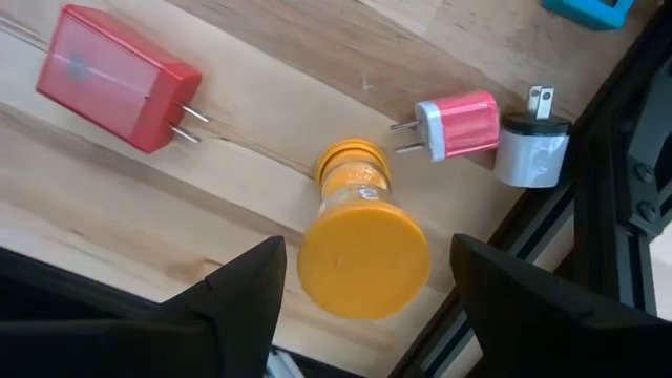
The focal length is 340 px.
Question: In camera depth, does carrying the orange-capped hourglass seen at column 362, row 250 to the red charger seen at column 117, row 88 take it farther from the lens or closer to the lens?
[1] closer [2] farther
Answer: [2] farther

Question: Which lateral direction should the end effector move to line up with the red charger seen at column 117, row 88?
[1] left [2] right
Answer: [1] left

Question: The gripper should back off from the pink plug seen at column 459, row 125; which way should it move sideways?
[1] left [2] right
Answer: [1] left

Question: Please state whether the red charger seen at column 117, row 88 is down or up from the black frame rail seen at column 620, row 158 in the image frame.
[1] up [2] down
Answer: [1] up

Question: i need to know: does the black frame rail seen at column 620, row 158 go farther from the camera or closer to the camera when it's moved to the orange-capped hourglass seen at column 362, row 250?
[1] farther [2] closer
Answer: [2] closer

